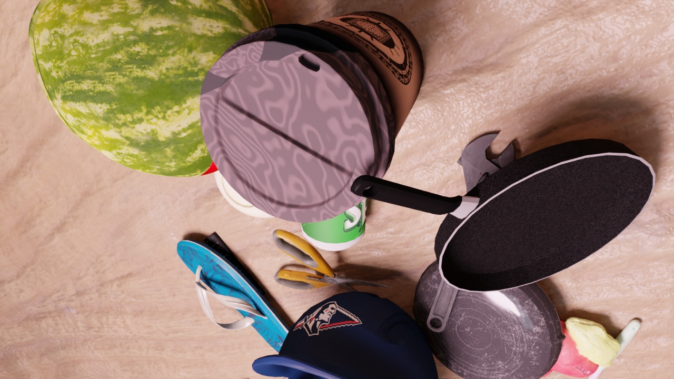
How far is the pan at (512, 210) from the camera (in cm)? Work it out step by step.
Edges: (355, 193), (626, 145)
Real size parallel to the image plane ≈ 26.5 cm
Size in pixels = √((626 - 355)² + (193 - 145)²) = 275 px
Focal length ≈ 480 px
Distance from the camera = focal length × real size / size in pixels = 480 × 26.5 / 275 = 46.3 cm
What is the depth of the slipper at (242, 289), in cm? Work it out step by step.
Edges: (177, 244), (287, 333)
Real size parallel to the image plane ≈ 24.7 cm
Size in pixels = √((287 - 177)² + (333 - 244)²) = 141 px
Distance from the camera = focal length × real size / size in pixels = 480 × 24.7 / 141 = 84.1 cm
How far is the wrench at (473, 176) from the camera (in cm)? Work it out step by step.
Edges: (510, 143), (432, 331)
Real size parallel to the image plane ≈ 25.1 cm
Size in pixels = √((510 - 432)² + (331 - 143)²) = 204 px
Distance from the camera = focal length × real size / size in pixels = 480 × 25.1 / 204 = 59.1 cm
